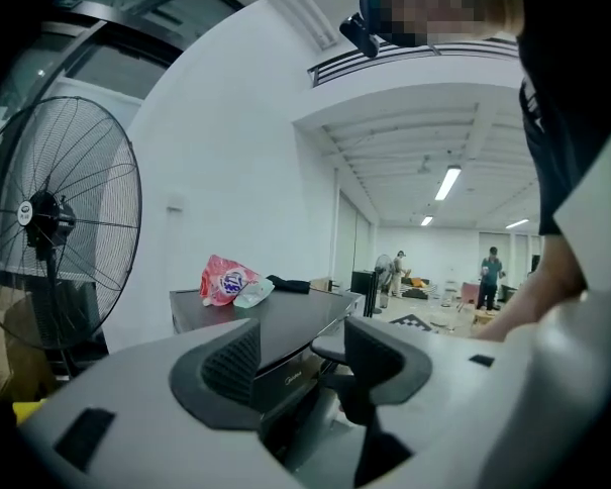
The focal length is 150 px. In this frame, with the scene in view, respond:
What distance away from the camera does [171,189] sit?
0.629 metres

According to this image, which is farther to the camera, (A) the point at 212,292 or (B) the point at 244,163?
(B) the point at 244,163

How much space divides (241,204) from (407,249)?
5033 millimetres

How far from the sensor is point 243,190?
102.1 centimetres

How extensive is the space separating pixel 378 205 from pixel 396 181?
4.465 ft

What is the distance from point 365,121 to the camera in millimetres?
1508

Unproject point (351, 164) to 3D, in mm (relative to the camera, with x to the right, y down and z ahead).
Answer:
(825, -1419, 2439)

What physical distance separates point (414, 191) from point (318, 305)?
3576mm

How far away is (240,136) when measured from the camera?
935mm

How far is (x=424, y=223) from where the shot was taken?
3.999 meters

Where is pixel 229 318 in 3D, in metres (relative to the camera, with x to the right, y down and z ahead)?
(-0.204, 0.202, 0.362)

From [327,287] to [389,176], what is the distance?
7.669 feet

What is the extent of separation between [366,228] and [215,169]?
173.00 inches

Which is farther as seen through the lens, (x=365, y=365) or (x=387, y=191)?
(x=387, y=191)

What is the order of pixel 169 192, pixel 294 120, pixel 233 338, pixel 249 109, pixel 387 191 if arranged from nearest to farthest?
pixel 233 338 < pixel 169 192 < pixel 249 109 < pixel 294 120 < pixel 387 191

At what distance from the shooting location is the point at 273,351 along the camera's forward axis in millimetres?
261

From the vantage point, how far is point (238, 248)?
1024 millimetres

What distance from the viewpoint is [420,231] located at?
167.31 inches

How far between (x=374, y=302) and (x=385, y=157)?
2.479 m

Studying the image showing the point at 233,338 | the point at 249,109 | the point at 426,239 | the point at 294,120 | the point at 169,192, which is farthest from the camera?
the point at 426,239

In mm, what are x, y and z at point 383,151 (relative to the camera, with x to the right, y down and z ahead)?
(1187, -1417, 1949)

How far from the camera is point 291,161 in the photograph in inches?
56.26

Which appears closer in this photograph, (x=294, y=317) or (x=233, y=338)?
(x=233, y=338)
